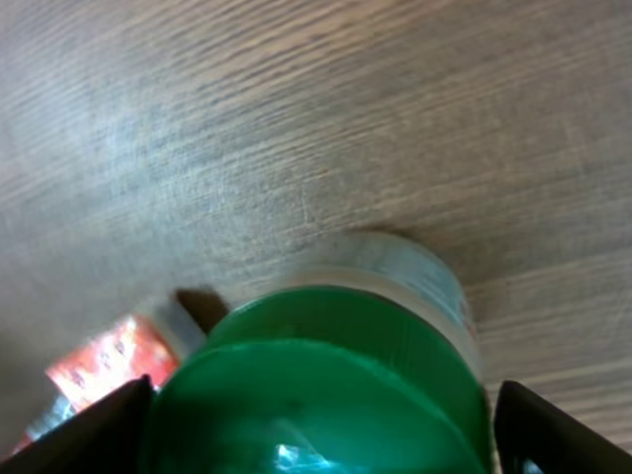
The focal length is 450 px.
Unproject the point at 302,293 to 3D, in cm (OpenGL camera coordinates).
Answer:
(-0.3, -1.1, -8.9)

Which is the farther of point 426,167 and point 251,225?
point 251,225

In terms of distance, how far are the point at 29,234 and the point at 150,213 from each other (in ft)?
0.199

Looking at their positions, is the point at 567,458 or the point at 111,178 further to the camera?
the point at 111,178

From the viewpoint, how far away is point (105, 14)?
158 millimetres

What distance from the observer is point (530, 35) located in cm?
12.4

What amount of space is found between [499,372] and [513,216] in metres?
0.053

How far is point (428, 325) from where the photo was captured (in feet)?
0.301

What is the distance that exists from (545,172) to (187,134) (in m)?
0.118

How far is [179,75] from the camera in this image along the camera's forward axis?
0.511 feet

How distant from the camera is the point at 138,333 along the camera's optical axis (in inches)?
5.94

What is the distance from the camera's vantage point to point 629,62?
0.391 ft

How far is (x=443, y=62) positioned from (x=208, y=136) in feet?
0.267

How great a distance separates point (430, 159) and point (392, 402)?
0.089 metres

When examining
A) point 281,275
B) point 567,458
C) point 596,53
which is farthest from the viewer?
point 281,275

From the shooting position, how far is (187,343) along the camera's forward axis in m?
0.160

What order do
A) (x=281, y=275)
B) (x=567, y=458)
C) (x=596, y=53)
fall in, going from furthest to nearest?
(x=281, y=275) → (x=596, y=53) → (x=567, y=458)

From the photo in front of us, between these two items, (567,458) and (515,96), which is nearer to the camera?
(567,458)

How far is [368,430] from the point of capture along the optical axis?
7.0 cm

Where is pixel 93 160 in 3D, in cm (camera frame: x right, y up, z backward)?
(-8.5, 2.9, -17.3)

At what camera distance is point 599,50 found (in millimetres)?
121

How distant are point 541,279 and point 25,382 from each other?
0.736ft

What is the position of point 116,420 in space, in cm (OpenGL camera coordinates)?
(-3.4, -3.2, -7.8)
